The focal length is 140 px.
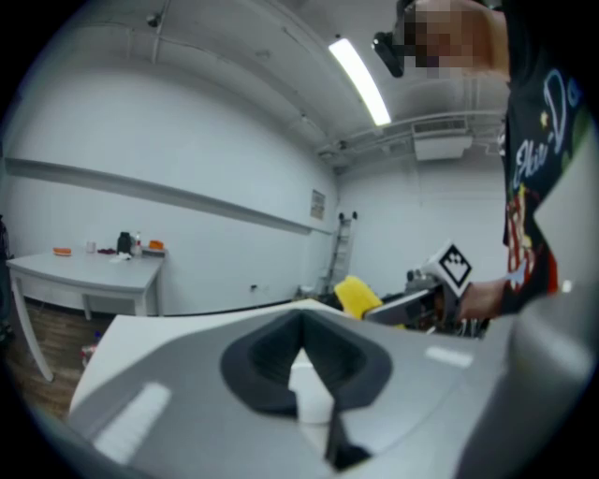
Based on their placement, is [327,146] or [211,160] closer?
[211,160]

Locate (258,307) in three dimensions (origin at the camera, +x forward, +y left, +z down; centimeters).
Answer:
(201.2, 63.4, 105.5)

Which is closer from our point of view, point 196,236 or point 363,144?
point 196,236

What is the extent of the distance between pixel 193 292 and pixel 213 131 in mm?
1936

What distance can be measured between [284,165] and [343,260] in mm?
2143

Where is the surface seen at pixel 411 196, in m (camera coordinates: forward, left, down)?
(2.139, -2.041, -0.777)

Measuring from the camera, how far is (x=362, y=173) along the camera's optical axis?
2829 mm

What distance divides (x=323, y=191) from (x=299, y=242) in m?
1.21

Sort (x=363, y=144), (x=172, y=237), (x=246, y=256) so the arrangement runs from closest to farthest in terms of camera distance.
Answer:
(x=172, y=237), (x=246, y=256), (x=363, y=144)

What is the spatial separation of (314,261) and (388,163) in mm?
2586

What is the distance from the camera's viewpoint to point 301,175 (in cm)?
237.8

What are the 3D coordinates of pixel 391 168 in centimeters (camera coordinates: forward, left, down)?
(239.9, -186.2, -143.2)

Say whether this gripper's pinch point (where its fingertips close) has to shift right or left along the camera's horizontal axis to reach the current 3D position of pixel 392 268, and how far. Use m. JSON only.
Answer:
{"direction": "right", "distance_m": 1.681}

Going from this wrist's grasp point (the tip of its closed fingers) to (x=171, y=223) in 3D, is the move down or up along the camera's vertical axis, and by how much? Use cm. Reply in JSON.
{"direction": "up", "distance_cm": 22.5}

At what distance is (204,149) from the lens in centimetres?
126.5

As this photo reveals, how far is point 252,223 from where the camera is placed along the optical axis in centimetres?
188.7

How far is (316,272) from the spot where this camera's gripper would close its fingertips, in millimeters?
2905

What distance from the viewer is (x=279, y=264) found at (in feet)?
7.40

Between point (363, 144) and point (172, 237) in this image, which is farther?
point (363, 144)

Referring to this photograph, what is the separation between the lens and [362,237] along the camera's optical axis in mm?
2745

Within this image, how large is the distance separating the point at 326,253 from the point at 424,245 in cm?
193.5

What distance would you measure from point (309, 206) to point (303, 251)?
33.37 inches

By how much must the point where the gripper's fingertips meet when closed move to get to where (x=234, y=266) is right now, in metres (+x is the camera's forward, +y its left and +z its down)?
(1.625, 0.863, 0.300)

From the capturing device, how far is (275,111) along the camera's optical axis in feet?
5.76

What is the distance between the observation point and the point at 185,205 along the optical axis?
1.29 metres

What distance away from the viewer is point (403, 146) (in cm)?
216.5

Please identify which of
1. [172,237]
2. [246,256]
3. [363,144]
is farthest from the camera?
[363,144]
